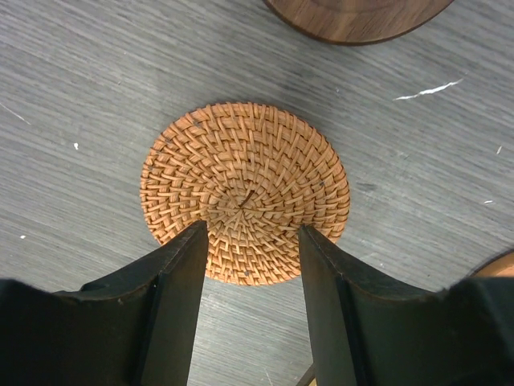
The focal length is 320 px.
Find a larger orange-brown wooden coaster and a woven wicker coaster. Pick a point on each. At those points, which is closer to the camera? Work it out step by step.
Larger orange-brown wooden coaster: pixel (341, 22), depth ≈ 11.2 cm
Woven wicker coaster: pixel (245, 168), depth ≈ 13.6 cm
Comparison: 11.2 < 13.6
Closer to the camera: larger orange-brown wooden coaster
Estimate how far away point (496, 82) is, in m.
0.122
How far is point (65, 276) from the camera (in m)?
0.189
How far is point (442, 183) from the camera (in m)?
0.141
